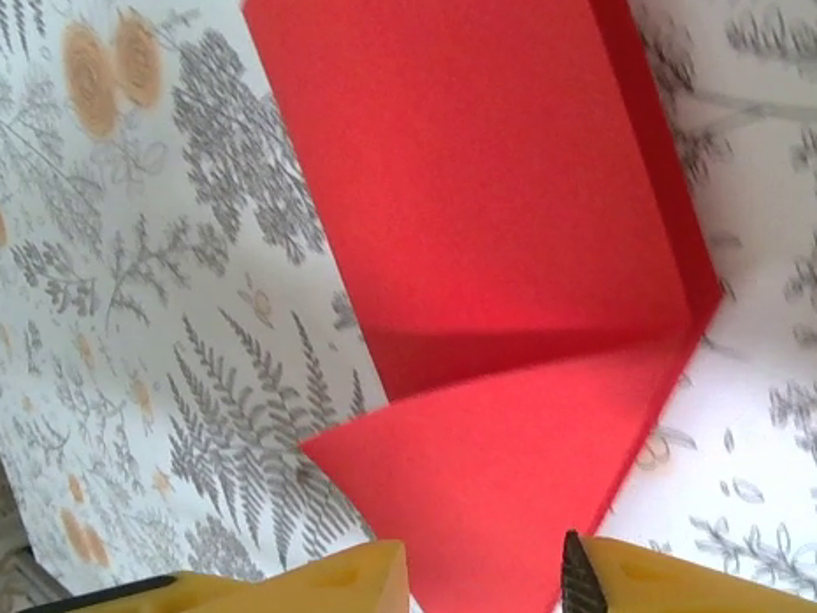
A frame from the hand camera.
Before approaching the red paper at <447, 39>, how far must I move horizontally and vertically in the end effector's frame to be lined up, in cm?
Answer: 0.7 centimetres left, 6.3 centimetres up
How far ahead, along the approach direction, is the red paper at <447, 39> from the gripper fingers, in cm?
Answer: 6.5 centimetres
